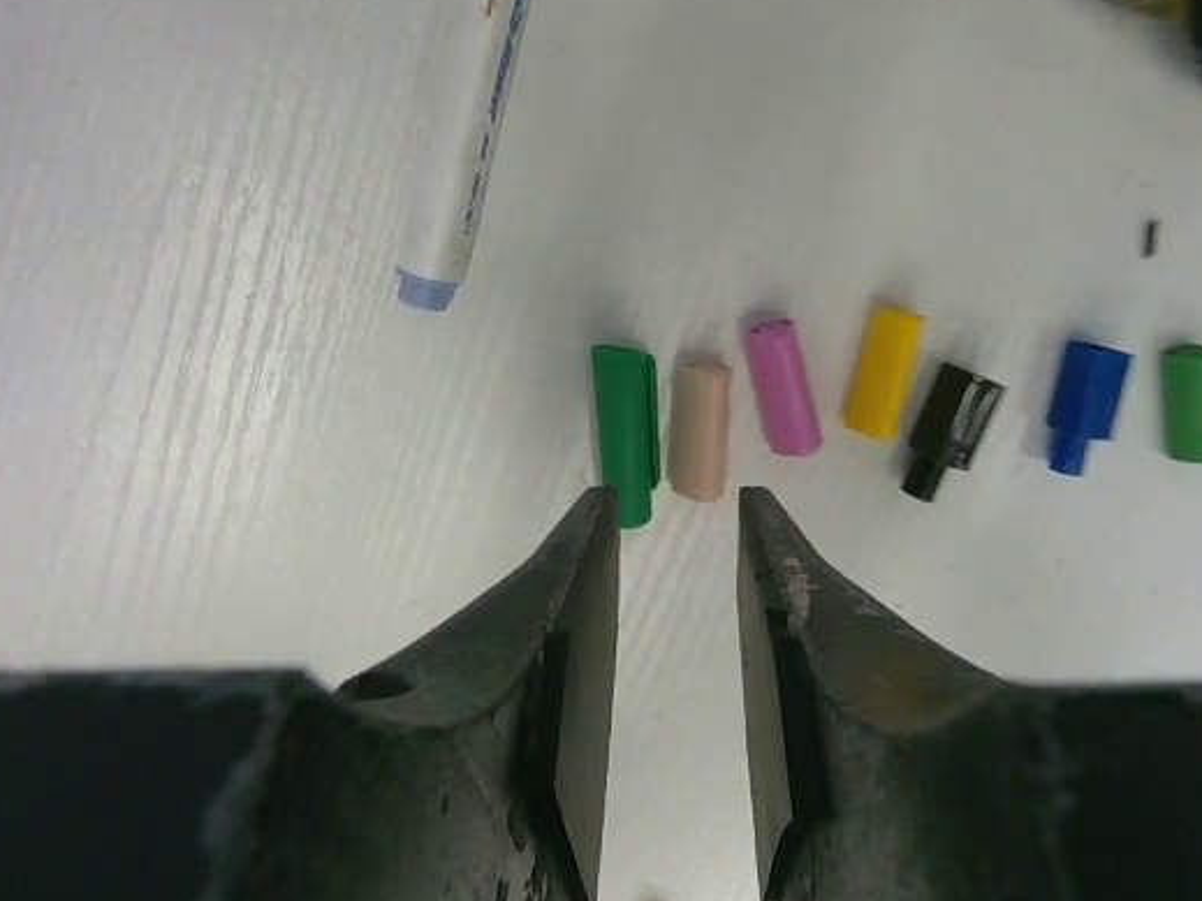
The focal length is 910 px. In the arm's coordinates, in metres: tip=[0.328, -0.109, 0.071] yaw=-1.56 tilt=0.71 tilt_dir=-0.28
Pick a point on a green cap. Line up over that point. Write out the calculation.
Green cap: pixel (621, 369)
Spot straight below the gripper: (623, 431)
Offset right in the picture: about -0.001 m
Offset up in the picture: about 0.014 m
Picture right, in the arm's axes = (cos(yaw), sin(yaw)) = (cos(-1.56), sin(-1.56)) = (0.011, -1.000)
Picture up, in the arm's axes = (-sin(yaw), cos(yaw)) = (1.000, 0.011)
Move = offset right * picture right + offset up * picture up = -0.001 * (0.011, -1.000) + 0.014 * (1.000, 0.011) = (0.014, 0.001) m
New position = tip + move = (0.328, -0.109) + (0.014, 0.001) = (0.342, -0.108) m
Distance to move = sqrt(0.014^2 + 0.001^2) = 0.014 m
Already lined up (within 0.02 m)? 0.014 < 0.02, so yes
